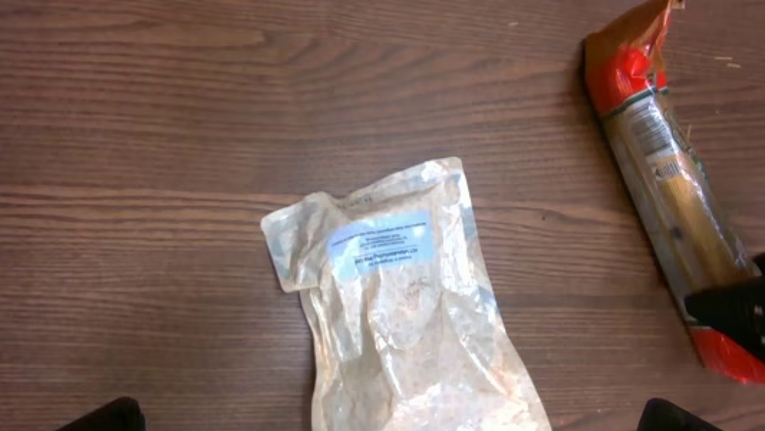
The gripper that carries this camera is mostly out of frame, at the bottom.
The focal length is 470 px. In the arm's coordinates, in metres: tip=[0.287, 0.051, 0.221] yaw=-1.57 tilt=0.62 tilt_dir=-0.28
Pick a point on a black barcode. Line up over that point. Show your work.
Black barcode: pixel (646, 119)
Spot straight below the gripper: (316, 355)
Error right in the image ~ 0.234 m
Error up in the image ~ 0.172 m
Image right, in the arm's axes = (cos(yaw), sin(yaw)) = (cos(-1.57), sin(-1.57)) = (0.001, -1.000)
Image up, in the arm's axes = (-sin(yaw), cos(yaw)) = (1.000, 0.001)
Move = error right * image right + error up * image up = 0.234 * (0.001, -1.000) + 0.172 * (1.000, 0.001) = (0.172, -0.234) m
New position = tip + move = (0.287, 0.051) + (0.172, -0.234) = (0.459, -0.183) m
Distance to move = sqrt(0.172**2 + (-0.234)**2) = 0.290 m
Lined up already (within 0.02 m)? 0.290 >= 0.02, so no
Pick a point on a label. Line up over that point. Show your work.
Label: pixel (385, 242)
Spot straight below the gripper: (316, 355)
Error right in the image ~ 0.042 m
Error up in the image ~ 0.075 m
Image right, in the arm's axes = (cos(yaw), sin(yaw)) = (cos(-1.57), sin(-1.57)) = (0.001, -1.000)
Image up, in the arm's axes = (-sin(yaw), cos(yaw)) = (1.000, 0.001)
Move = error right * image right + error up * image up = 0.042 * (0.001, -1.000) + 0.075 * (1.000, 0.001) = (0.075, -0.042) m
New position = tip + move = (0.287, 0.051) + (0.075, -0.042) = (0.362, 0.009) m
Distance to move = sqrt(0.075**2 + (-0.042)**2) = 0.086 m
Lined up already (within 0.02 m)? 0.086 >= 0.02, so no
